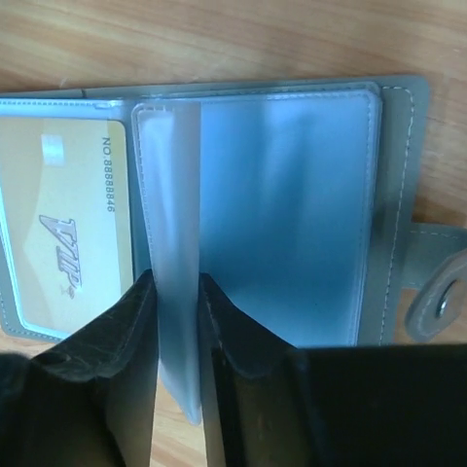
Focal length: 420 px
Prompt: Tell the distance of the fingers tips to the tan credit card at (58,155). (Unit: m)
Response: 0.057

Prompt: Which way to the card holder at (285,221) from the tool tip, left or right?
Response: right

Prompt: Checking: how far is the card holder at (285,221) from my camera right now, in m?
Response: 0.128

